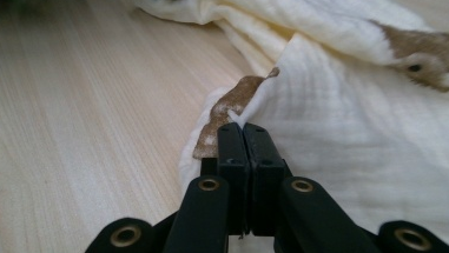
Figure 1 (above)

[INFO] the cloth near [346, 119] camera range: 109 mm
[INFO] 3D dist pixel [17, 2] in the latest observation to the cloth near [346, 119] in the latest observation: 274 mm
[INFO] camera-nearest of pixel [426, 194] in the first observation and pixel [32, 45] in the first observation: pixel [426, 194] in the first observation
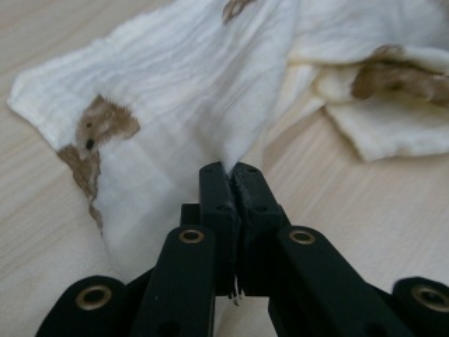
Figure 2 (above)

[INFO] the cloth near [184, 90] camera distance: 160 mm
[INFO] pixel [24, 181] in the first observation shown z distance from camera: 137 mm
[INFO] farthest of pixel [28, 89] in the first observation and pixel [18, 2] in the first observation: pixel [18, 2] in the first observation
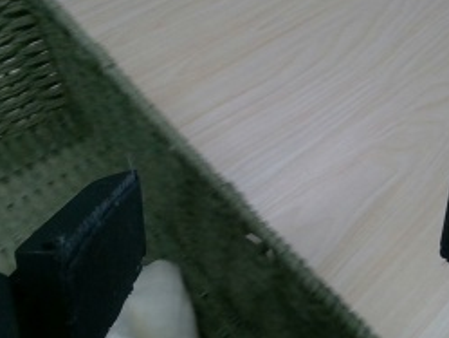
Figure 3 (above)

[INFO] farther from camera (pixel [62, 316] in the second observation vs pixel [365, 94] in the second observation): pixel [365, 94] in the second observation
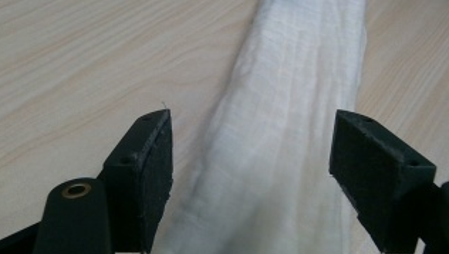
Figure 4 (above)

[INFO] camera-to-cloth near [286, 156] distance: 156 mm
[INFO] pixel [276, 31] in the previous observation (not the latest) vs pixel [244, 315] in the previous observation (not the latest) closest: pixel [244, 315] in the previous observation (not the latest)
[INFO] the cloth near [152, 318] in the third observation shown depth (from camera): 211 mm
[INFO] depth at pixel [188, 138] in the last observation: 156 mm
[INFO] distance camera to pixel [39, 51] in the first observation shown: 184 mm
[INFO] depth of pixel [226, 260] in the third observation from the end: 78 mm
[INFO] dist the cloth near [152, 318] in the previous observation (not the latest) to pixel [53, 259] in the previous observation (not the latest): 160 mm
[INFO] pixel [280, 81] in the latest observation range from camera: 179 mm
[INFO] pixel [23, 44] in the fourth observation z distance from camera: 178 mm
